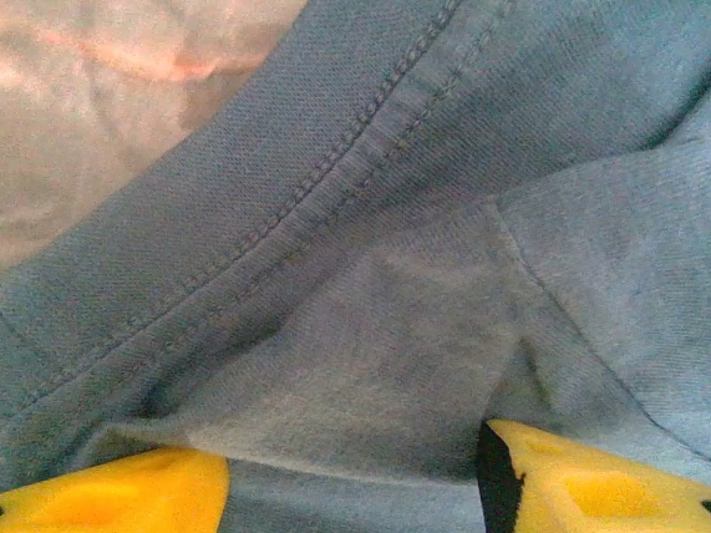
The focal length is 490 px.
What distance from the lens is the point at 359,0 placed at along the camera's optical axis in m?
0.075

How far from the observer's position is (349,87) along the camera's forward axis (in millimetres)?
78

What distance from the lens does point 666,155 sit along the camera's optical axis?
90 millimetres

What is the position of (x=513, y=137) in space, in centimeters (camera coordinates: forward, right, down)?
(8.7, 2.8, -2.3)

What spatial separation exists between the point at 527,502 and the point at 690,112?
0.075 metres

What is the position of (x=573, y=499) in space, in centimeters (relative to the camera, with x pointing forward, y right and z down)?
(6.8, 3.0, 3.2)

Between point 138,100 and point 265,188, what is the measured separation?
0.92 inches

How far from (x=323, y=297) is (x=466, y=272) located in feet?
0.088

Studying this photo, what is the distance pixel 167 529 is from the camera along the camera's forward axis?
0.070 metres

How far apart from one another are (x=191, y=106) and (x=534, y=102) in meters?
0.058

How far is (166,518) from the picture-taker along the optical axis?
0.229ft

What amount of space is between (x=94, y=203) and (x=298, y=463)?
6.0 centimetres

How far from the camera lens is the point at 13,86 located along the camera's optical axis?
70 millimetres

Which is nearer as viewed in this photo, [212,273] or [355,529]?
[212,273]

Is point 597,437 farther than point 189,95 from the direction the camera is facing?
Yes

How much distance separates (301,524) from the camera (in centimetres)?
10.3

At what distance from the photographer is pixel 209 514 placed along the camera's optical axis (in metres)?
0.088

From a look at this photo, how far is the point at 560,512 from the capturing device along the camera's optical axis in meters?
0.065

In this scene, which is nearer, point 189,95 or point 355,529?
point 189,95

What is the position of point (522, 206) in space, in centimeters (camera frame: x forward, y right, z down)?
(9.1, 3.1, -1.1)

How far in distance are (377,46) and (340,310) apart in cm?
4.5
